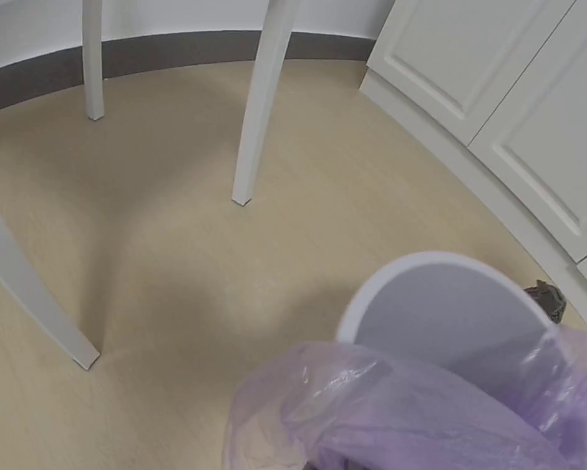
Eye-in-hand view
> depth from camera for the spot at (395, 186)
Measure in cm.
70 centimetres.
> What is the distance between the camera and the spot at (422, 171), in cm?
78 centimetres.
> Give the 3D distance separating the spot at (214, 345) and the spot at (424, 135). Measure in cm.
78 centimetres.
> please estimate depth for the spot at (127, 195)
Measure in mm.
501 millimetres.
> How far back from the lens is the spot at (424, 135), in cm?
86 centimetres.
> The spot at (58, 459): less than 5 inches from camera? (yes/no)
No.
